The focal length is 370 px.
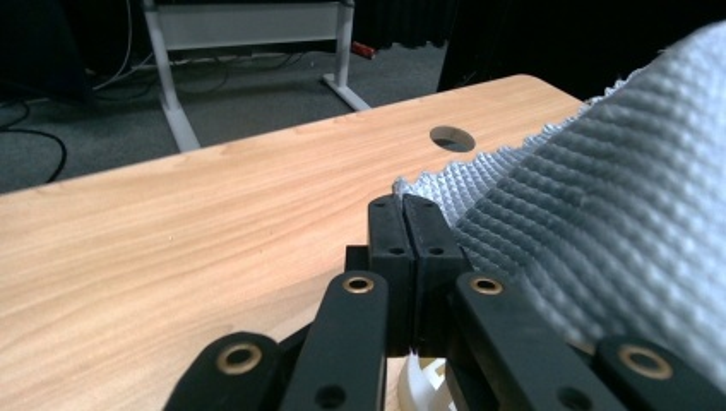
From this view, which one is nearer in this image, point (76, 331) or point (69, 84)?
point (76, 331)

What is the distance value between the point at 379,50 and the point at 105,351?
86.91 inches

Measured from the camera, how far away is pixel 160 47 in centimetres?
122.5

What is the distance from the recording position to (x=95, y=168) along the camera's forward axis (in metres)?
1.147

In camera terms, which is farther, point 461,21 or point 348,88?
point 348,88

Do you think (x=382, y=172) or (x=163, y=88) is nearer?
(x=382, y=172)

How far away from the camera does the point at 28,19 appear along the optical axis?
1.021 m

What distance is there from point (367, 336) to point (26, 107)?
1793mm

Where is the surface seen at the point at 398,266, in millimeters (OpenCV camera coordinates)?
(8, 13, 79)

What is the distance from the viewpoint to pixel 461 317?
0.221 ft

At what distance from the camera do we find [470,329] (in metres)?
0.063

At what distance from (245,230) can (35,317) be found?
0.123 metres

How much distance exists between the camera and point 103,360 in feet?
0.622

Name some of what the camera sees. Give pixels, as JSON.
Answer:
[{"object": "cloth", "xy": [598, 197]}]

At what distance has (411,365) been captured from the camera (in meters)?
0.185

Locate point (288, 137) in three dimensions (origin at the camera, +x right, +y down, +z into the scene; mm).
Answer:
(-69, -64, 353)

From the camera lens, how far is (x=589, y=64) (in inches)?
41.20

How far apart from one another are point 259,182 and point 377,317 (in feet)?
0.849
